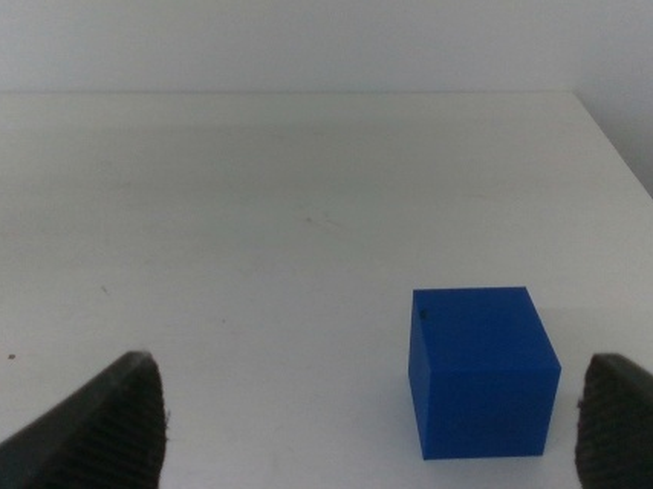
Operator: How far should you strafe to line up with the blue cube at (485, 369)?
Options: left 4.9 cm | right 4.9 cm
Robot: right 4.9 cm
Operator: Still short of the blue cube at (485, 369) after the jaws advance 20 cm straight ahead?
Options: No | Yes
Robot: No
